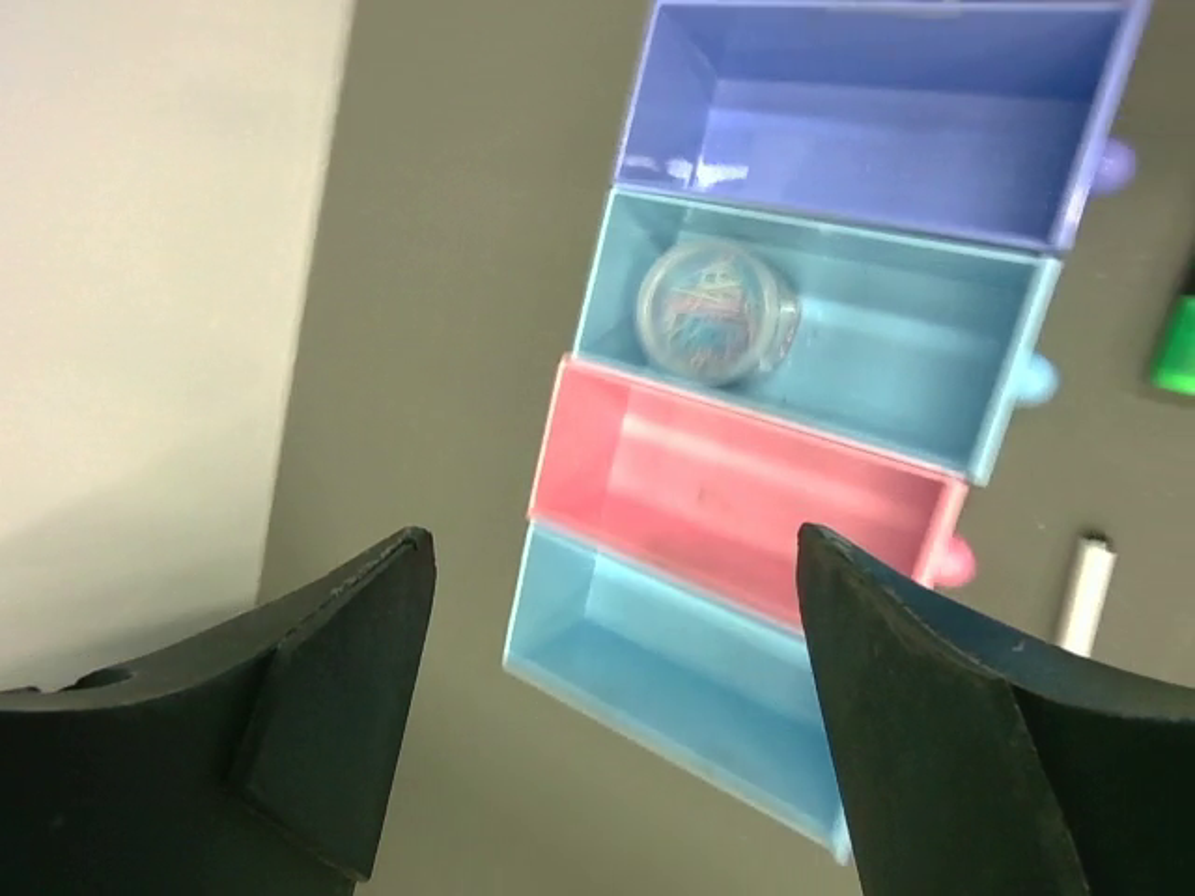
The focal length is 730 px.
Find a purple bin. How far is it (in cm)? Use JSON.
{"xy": [930, 116], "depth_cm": 30.3}
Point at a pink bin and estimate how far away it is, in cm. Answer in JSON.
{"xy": [695, 486], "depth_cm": 36.6}
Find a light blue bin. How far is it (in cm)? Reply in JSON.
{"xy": [702, 682], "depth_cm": 36.3}
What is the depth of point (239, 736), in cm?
7.5
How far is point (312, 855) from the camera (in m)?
0.09
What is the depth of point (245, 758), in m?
0.08
